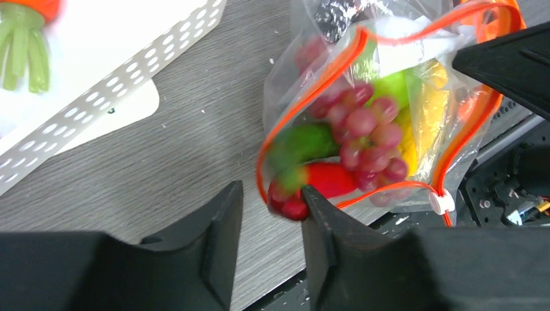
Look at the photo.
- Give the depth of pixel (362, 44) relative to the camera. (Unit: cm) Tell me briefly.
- From the lens, pixel (362, 44) is about 14.1 cm away.
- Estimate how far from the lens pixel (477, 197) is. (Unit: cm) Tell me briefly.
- Pixel (477, 197) sits 32.7 cm from the camera.
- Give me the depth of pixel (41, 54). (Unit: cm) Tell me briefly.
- The distance from the camera to pixel (41, 54) is 18.9 cm.
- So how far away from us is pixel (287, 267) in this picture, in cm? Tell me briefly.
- The distance from the camera to pixel (287, 267) is 26.2 cm.
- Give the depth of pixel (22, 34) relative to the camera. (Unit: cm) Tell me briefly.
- The depth of pixel (22, 34) is 17.7 cm.
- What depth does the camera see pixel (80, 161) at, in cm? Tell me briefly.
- Along the camera's viewing axis, pixel (80, 161) is 21.4 cm out.
